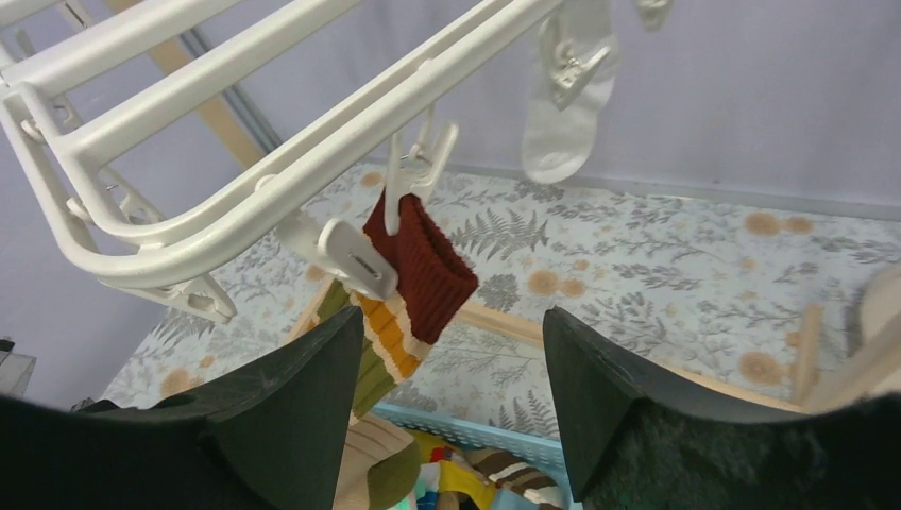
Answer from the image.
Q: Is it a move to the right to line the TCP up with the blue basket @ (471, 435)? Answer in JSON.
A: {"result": true}
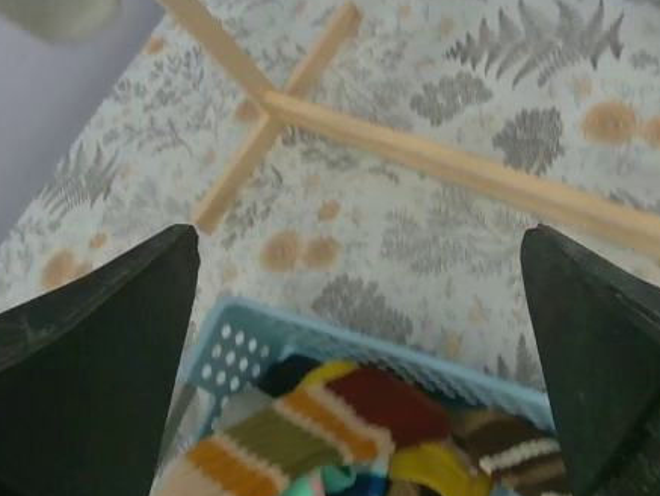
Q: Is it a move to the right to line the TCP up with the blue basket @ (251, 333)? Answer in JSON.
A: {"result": false}
